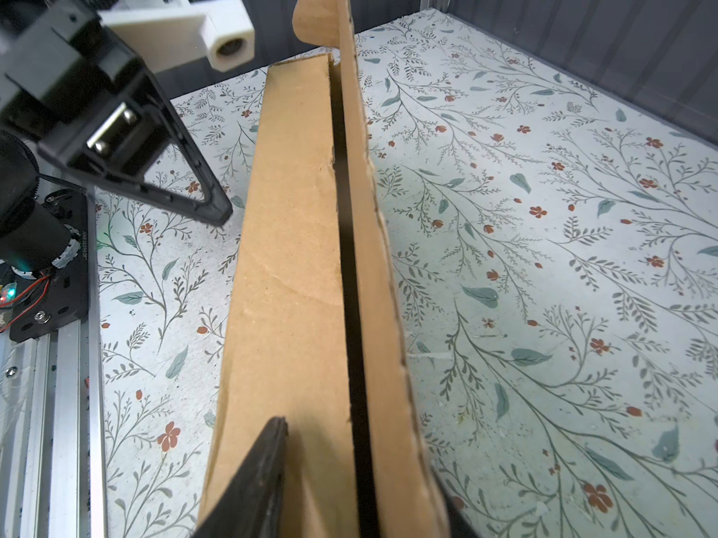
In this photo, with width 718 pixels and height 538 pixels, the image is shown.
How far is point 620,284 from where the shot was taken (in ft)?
0.994

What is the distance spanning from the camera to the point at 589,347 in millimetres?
273

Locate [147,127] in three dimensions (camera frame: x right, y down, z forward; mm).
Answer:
(-117, -73, 156)

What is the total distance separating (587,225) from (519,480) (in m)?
0.250

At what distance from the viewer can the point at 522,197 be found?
0.363 m

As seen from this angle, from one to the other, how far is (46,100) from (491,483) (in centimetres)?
32.9

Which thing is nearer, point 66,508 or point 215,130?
point 66,508

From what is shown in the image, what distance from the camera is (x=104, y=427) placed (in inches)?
9.59

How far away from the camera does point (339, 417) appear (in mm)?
101

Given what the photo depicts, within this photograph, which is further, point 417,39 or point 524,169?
point 417,39

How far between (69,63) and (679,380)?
434 mm

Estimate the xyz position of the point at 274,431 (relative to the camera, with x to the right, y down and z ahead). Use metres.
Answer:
(-0.024, 0.043, 0.084)

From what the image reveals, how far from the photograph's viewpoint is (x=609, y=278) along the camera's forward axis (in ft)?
1.004

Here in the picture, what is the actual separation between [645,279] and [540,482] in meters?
0.206

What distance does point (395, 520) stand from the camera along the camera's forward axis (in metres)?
0.068

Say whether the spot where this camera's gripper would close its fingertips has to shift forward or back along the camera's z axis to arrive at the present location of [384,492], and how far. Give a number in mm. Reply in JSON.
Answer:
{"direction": "back", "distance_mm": 23}

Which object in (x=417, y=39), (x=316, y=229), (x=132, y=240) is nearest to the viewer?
(x=316, y=229)

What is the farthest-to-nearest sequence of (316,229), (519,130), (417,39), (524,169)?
1. (417,39)
2. (519,130)
3. (524,169)
4. (316,229)

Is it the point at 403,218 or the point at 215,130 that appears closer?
the point at 403,218

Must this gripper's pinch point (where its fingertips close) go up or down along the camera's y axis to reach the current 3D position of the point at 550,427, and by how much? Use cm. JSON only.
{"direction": "down", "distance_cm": 6.3}

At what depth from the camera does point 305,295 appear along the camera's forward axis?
0.416 feet

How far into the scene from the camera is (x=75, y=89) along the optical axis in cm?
12.9

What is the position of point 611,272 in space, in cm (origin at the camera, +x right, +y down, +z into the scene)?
(23.9, 0.3, 30.9)

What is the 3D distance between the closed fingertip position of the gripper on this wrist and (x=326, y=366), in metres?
0.022

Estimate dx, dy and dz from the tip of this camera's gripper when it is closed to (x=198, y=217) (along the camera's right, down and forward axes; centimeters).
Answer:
(-8.9, -7.7, 8.1)

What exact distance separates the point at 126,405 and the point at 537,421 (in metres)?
0.339

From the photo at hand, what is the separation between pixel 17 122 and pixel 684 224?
52.7 cm
